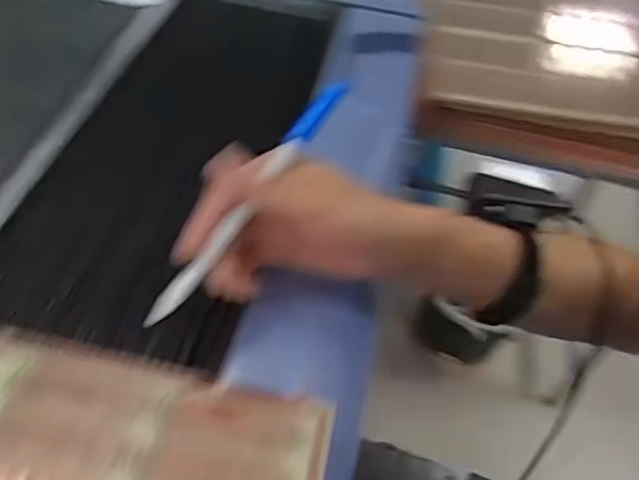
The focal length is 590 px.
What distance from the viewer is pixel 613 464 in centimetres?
64.2

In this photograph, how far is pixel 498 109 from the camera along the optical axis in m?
0.797

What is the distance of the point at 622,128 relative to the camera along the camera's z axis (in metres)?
0.777

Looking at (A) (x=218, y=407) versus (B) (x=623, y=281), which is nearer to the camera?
(A) (x=218, y=407)

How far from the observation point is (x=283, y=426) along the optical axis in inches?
12.65

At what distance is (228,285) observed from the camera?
335 mm

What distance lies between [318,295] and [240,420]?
10.2 cm

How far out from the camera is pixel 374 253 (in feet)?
1.171

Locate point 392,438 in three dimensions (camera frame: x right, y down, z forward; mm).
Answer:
(109, 296, 881)

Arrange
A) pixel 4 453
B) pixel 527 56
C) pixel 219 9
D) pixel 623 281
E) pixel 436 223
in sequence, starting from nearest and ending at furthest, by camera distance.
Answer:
pixel 4 453 → pixel 436 223 → pixel 623 281 → pixel 219 9 → pixel 527 56

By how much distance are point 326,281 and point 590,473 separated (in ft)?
1.504

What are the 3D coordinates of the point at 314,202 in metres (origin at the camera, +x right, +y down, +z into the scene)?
(-0.003, -0.022, 0.333)

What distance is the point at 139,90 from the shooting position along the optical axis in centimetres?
65.0

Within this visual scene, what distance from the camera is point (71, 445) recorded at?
30.3 cm

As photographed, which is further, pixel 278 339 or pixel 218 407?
pixel 278 339

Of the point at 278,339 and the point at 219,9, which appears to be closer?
the point at 278,339

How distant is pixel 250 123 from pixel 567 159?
1.487 ft

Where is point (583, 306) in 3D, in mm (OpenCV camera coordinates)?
(196, 49, 436)

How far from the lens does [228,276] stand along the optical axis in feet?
1.093

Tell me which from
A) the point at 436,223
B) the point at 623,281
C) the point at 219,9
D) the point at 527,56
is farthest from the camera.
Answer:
the point at 527,56

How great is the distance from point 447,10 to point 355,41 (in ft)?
1.353

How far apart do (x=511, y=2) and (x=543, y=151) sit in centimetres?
32.7

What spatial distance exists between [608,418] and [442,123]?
0.428 m
